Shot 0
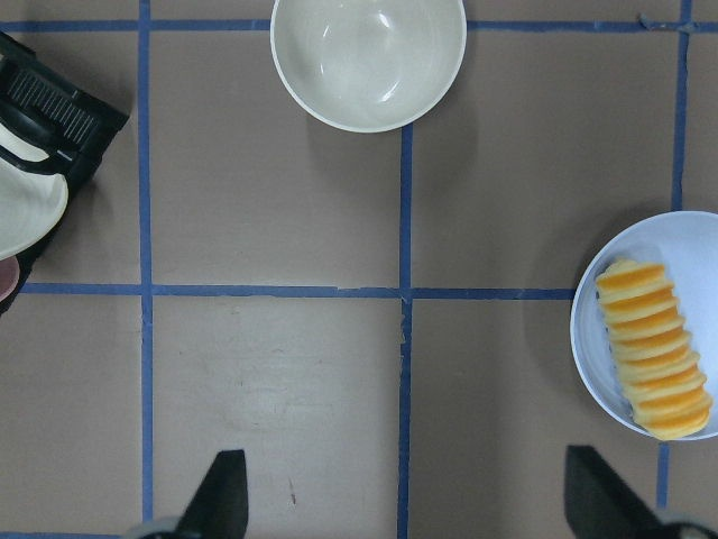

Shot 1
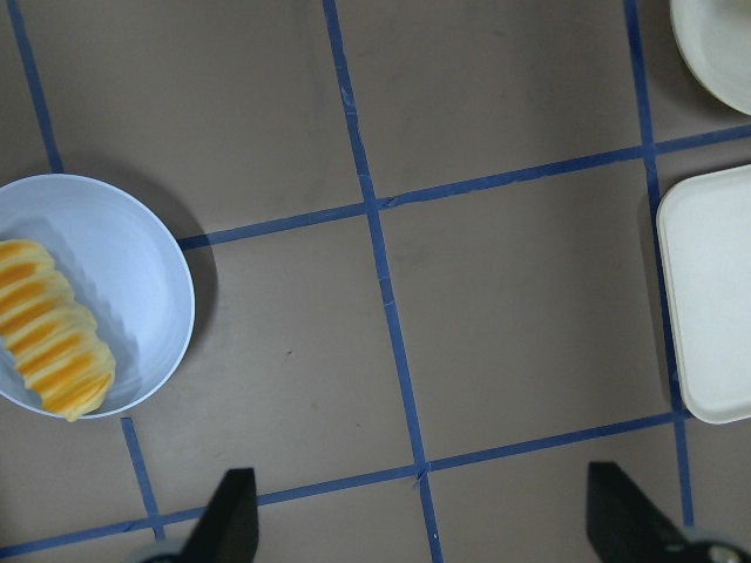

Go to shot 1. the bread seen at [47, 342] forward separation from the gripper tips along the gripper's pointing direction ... 25.9 centimeters.
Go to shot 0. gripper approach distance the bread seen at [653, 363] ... 27.0 centimeters.
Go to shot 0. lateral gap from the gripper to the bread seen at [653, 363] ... 22.8 centimeters to the right.
